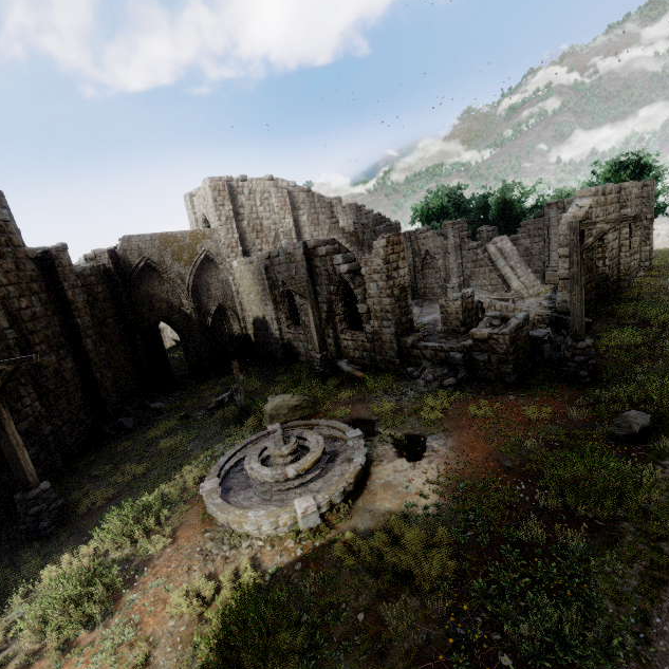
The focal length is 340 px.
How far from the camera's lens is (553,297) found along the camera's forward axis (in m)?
21.4

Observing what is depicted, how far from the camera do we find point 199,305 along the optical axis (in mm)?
23900

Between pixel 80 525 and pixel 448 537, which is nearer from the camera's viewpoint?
pixel 448 537

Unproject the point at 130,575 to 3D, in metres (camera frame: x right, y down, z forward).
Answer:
(-4.02, 4.75, 6.69)

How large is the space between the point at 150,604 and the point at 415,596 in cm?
465

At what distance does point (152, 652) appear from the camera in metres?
5.20

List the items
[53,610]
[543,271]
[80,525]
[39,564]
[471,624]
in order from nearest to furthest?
[471,624]
[53,610]
[39,564]
[80,525]
[543,271]

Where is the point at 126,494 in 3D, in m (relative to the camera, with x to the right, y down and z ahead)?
(-6.11, 4.68, 9.95)

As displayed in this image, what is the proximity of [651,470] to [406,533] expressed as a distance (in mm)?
4949

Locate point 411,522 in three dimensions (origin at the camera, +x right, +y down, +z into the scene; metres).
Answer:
(1.49, 3.62, 6.53)

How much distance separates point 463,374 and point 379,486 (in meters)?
5.81

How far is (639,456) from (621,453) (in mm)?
288

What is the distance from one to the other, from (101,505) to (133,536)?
8.93 feet

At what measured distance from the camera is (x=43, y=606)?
6.04m

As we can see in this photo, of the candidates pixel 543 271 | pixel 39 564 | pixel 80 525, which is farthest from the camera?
pixel 543 271

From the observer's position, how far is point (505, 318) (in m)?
11.6

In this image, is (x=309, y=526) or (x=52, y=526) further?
(x=52, y=526)

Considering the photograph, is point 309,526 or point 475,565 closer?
point 475,565

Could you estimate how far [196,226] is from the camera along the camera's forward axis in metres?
27.8

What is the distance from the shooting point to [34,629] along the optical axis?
581cm

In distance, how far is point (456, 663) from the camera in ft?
14.2

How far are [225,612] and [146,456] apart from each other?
8829 millimetres

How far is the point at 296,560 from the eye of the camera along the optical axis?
20.5 ft
